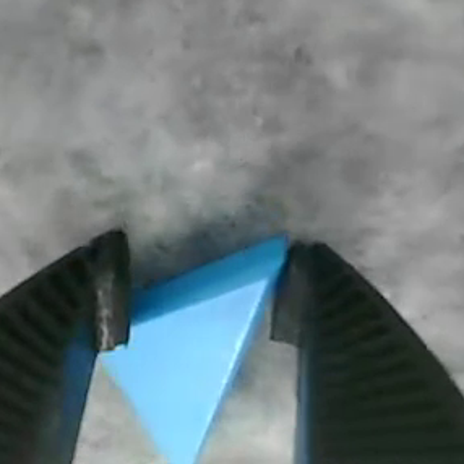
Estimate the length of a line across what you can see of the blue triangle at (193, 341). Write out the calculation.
Actual size ≈ 1.8 cm
Endpoints: (134, 313), (241, 364)
Size in the image = √((241 - 134)² + (364 - 313)²) = 119 px
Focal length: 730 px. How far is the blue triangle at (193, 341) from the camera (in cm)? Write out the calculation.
Distance = focal length × actual size / size in the image = 730 × 1.8 / 119 = 11.0 cm
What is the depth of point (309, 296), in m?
0.106
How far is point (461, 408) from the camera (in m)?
0.087
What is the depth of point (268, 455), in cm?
13.8
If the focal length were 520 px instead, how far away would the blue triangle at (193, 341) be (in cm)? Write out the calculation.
Distance = focal length × actual size / size in the image = 520 × 1.8 / 119 = 7.9 cm
